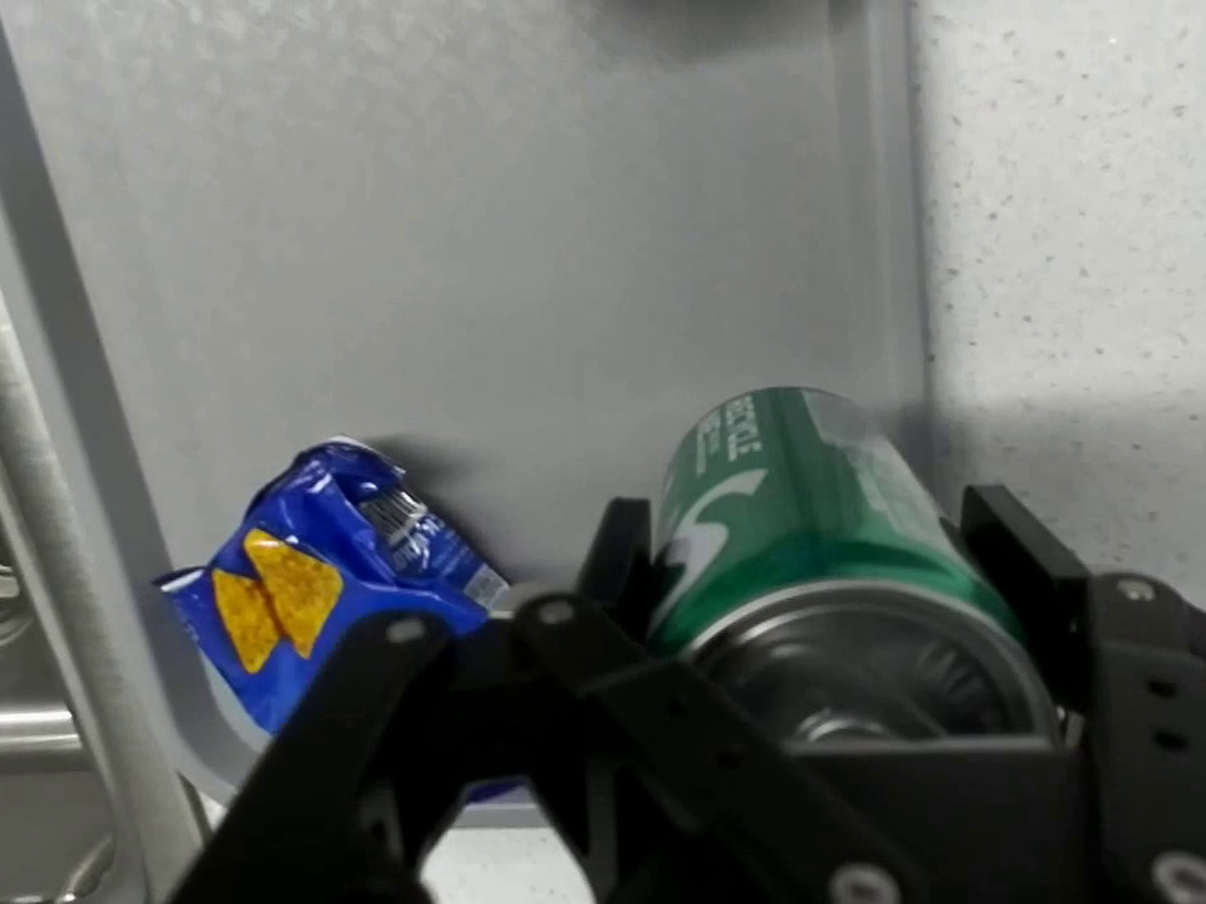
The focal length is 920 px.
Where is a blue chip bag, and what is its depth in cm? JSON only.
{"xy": [339, 554], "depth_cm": 29.5}
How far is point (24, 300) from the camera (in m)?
0.315
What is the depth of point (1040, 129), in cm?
27.2
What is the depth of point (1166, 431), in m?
0.293
